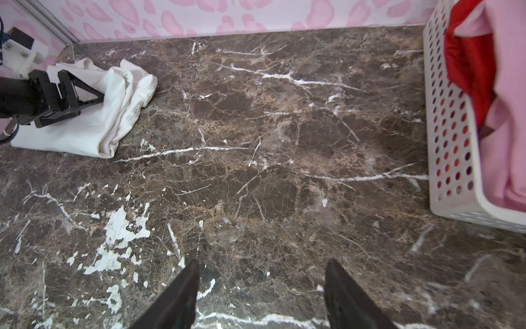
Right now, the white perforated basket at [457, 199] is 0.226 metres from the gripper tips.
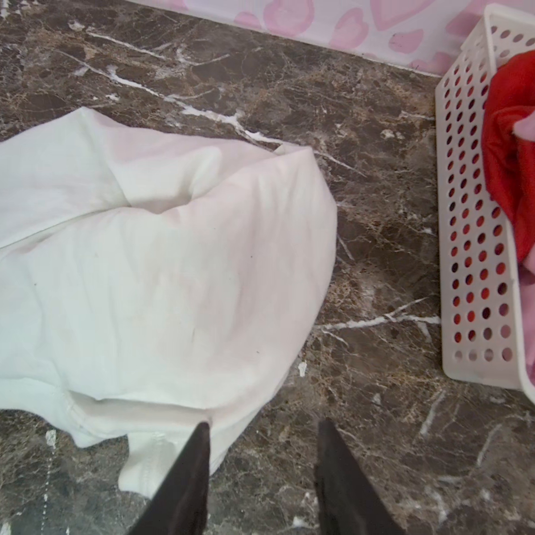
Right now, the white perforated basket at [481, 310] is 0.221 metres from the gripper tips.
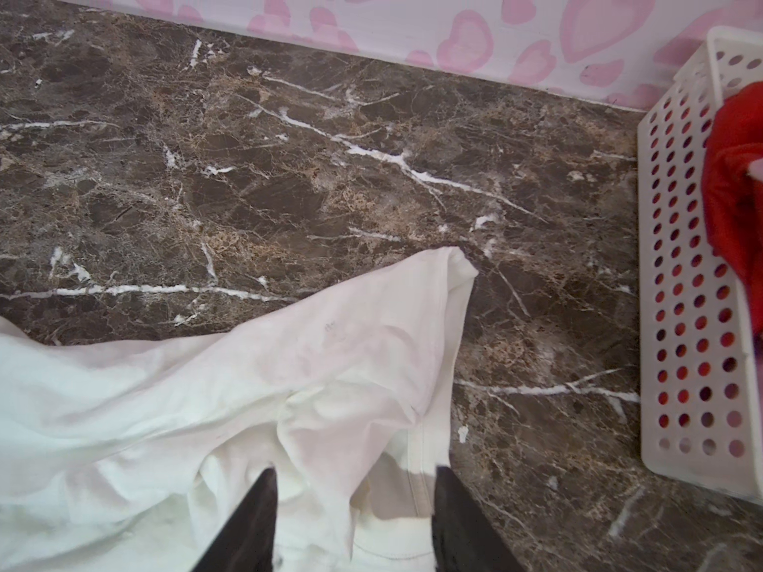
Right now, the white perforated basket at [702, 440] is 0.235 metres from the gripper tips.
